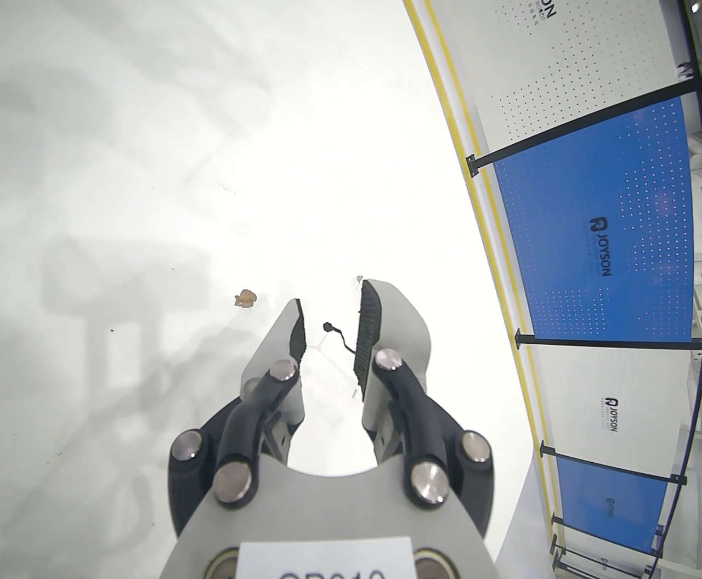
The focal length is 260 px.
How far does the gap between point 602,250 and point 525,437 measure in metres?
1.568

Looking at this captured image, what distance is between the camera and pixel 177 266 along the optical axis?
0.473 feet

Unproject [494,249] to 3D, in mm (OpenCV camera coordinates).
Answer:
(1024, -237, 1816)

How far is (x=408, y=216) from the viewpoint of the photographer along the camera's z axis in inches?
11.37

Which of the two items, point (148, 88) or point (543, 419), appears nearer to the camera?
point (148, 88)

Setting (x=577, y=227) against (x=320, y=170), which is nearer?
(x=320, y=170)

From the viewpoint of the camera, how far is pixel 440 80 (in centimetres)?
147.4

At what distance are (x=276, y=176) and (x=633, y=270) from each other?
203.4cm

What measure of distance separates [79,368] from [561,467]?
12.053 ft

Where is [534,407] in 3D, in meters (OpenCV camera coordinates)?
(1.668, 1.076, 2.311)

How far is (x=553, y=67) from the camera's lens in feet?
3.771

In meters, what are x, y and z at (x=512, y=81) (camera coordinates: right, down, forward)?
(0.841, -1.013, 1.279)

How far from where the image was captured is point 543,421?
92.97 inches

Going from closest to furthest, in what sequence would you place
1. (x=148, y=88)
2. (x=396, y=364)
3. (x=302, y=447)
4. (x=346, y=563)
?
1. (x=346, y=563)
2. (x=396, y=364)
3. (x=148, y=88)
4. (x=302, y=447)

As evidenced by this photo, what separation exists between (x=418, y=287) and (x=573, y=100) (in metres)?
1.591

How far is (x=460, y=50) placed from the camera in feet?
4.386

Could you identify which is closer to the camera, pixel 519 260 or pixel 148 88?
pixel 148 88

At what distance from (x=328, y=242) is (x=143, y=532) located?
0.647ft

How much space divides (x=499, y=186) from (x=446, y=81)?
66.8 centimetres

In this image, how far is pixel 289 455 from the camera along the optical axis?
0.585 feet

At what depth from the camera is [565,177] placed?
1365 millimetres

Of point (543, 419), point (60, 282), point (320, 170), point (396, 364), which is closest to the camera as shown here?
point (396, 364)

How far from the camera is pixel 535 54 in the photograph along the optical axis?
1.165 metres
